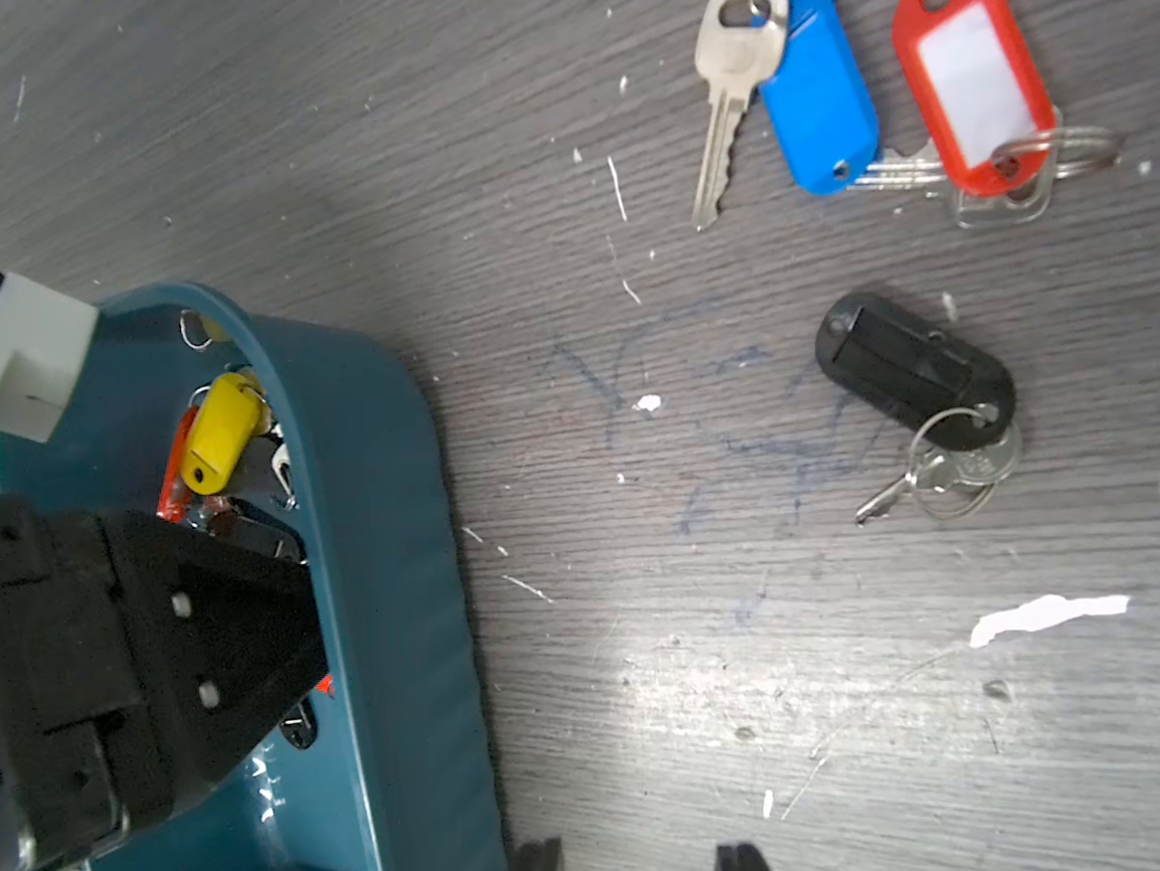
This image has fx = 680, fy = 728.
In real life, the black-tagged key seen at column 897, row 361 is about 4.9 centimeters long.
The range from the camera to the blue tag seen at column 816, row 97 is 15.9 centimeters.
